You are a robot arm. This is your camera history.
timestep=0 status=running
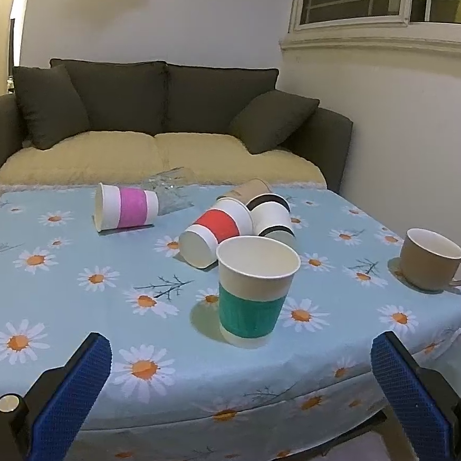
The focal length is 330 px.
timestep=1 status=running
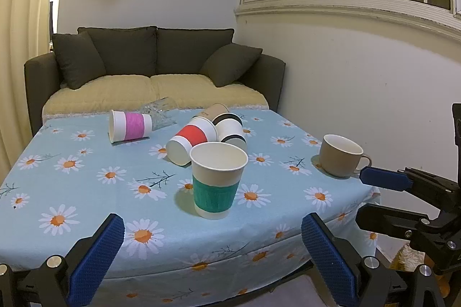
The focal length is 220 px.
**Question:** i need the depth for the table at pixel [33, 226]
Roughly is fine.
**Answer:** 23 centimetres.

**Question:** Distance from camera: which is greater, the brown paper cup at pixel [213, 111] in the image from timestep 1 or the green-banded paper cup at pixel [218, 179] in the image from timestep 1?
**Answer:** The brown paper cup is more distant.

